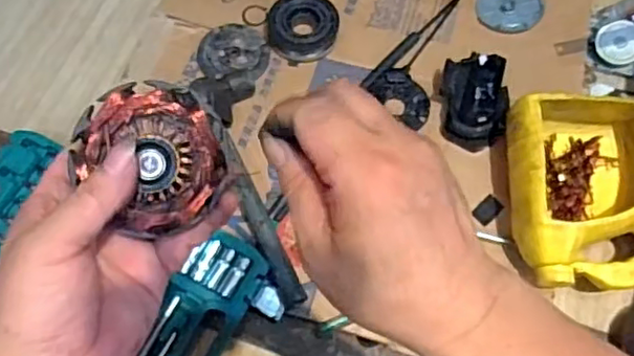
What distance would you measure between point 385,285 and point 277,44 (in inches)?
29.53

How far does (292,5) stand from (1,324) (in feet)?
2.458

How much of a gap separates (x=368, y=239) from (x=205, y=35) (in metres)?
0.773

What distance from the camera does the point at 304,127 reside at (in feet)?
0.912

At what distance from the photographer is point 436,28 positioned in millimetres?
977

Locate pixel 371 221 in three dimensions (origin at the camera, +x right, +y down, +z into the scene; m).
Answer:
(0.021, 0.016, 0.261)

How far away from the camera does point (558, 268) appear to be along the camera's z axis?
29.65 inches

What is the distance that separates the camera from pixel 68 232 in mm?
284

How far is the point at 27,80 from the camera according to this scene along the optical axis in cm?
95.9

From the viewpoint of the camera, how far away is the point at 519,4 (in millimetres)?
989

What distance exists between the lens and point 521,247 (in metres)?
0.778

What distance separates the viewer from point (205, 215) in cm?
34.3

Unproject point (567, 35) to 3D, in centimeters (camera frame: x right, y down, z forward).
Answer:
(37.0, -21.3, 95.7)

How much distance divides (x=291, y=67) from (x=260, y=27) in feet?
0.291

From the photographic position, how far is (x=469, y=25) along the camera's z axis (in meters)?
0.982

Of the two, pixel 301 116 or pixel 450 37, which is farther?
pixel 450 37

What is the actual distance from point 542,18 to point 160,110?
80.3cm

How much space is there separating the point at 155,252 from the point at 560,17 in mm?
821

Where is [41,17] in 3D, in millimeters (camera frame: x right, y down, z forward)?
(-442, -259, 1016)

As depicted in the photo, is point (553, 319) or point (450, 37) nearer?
point (553, 319)
